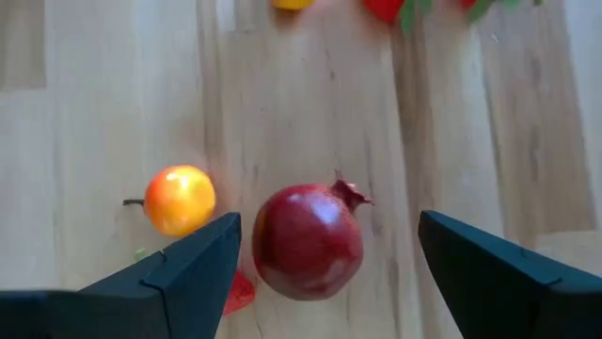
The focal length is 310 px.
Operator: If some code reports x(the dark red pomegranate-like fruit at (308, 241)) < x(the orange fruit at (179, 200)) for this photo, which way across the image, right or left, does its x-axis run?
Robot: left
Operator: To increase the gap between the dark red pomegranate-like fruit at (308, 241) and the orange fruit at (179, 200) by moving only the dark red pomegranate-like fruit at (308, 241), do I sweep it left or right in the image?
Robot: right
